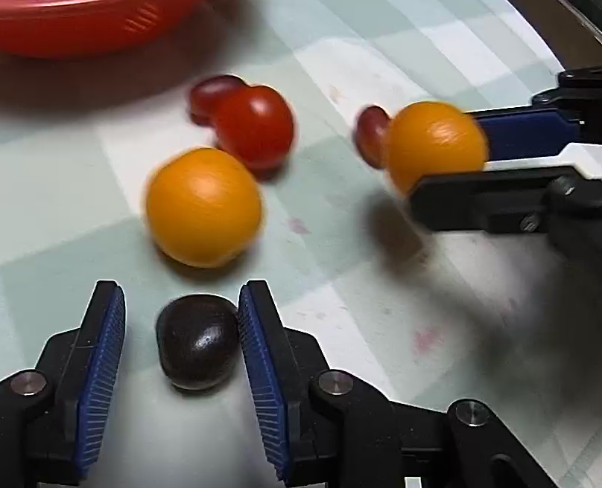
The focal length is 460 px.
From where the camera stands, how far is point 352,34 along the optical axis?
24.4 centimetres

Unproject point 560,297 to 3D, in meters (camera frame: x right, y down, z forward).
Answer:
(0.126, 0.029, 0.195)

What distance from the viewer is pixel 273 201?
177 millimetres

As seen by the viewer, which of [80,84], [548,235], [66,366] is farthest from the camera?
[80,84]

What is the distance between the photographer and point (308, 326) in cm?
15.7

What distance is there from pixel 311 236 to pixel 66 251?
0.294 feet

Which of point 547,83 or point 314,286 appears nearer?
point 314,286

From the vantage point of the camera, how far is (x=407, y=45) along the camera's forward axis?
0.255 metres

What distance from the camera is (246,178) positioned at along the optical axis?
14.2cm

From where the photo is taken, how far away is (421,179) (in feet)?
0.441

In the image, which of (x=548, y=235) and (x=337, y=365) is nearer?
(x=548, y=235)

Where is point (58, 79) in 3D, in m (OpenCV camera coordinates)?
(-0.108, -0.074, 0.176)

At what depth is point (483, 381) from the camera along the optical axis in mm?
165

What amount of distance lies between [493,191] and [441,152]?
2.1cm

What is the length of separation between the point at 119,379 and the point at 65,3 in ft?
0.414

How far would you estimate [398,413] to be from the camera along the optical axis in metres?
0.086

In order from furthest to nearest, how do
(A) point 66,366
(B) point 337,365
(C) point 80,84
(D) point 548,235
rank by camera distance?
(C) point 80,84 > (B) point 337,365 > (D) point 548,235 > (A) point 66,366

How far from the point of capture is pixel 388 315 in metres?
0.168

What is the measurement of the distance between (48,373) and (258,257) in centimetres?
9.4

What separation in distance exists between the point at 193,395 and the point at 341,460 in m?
0.074

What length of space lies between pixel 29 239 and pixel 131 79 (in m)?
0.089

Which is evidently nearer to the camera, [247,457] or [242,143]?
[247,457]

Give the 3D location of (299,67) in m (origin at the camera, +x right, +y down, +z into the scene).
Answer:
(0.002, -0.087, 0.217)
